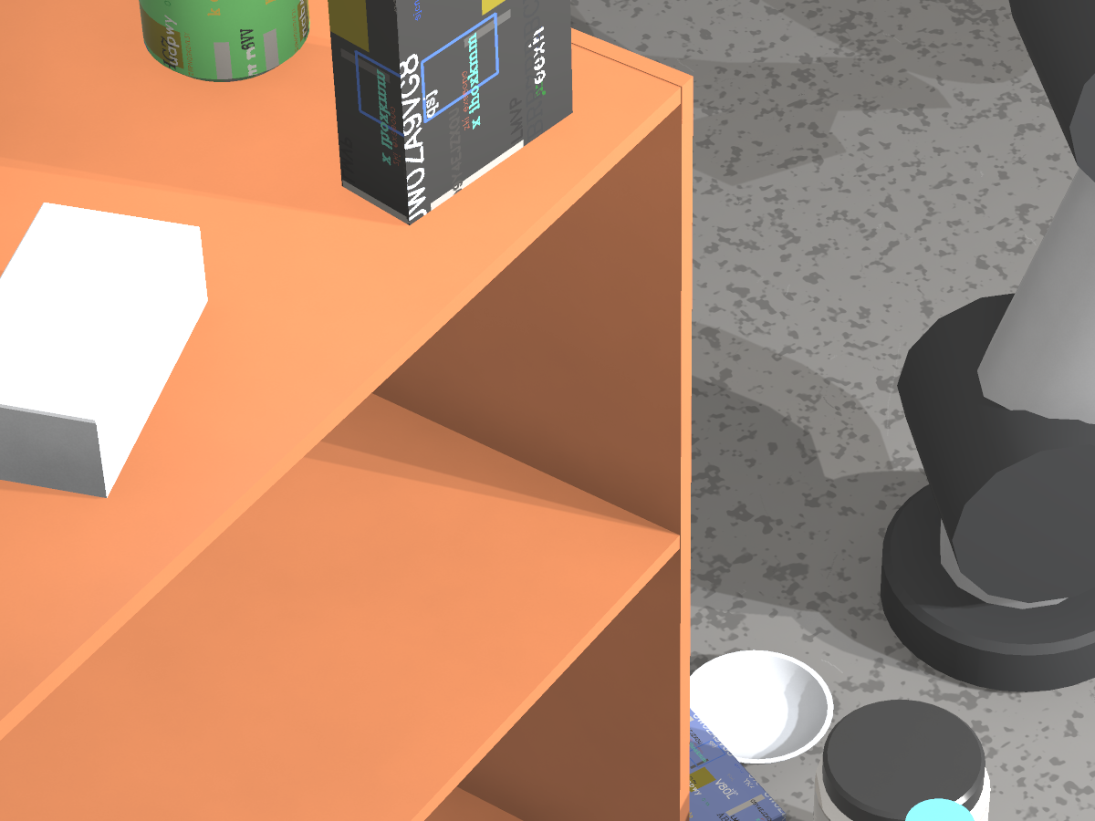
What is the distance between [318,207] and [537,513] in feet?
0.90

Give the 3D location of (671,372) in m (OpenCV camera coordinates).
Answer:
(0.052, -0.016, 1.577)

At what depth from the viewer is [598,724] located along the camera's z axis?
1759 millimetres

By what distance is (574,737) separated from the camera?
1.78 metres

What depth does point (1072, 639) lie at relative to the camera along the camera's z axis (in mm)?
1891

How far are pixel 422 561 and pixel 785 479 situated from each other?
44.5 cm

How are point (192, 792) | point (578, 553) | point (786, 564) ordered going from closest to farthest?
point (192, 792) < point (578, 553) < point (786, 564)

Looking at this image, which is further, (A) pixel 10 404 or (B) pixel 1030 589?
(B) pixel 1030 589

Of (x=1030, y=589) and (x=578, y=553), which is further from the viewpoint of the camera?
(x=1030, y=589)

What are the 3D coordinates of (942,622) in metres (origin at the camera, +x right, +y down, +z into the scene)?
(0.201, 0.108, 1.902)

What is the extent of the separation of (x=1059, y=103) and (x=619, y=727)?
1.166 ft

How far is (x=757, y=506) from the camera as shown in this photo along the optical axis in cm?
201.8

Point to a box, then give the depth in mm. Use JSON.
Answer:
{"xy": [90, 340], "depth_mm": 1310}

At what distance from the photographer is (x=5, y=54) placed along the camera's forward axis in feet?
4.91

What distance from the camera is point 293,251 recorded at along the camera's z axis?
1.40 metres

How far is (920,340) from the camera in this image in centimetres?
190.4

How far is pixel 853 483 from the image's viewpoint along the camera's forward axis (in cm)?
203.0

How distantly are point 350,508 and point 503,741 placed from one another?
208 millimetres
